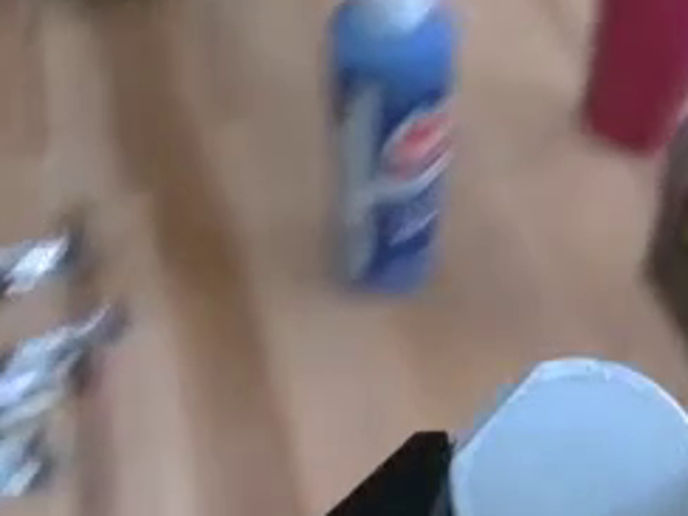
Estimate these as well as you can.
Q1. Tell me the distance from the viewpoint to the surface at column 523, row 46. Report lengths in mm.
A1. The surface at column 523, row 46 sits about 598 mm away.

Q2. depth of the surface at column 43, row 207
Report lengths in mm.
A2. About 488 mm from the camera.

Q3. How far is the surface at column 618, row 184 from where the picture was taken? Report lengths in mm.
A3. Roughly 505 mm from the viewpoint.

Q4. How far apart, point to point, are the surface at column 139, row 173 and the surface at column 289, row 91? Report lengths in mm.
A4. Looks like 106 mm.

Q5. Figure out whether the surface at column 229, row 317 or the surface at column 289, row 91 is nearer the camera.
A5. That's the surface at column 229, row 317.

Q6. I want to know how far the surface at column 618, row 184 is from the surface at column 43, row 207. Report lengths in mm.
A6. Estimated: 305 mm.

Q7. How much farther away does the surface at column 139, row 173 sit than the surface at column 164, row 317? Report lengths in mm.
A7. 69 mm behind.

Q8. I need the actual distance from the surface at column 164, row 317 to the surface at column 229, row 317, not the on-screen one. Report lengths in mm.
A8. I'd say 29 mm.

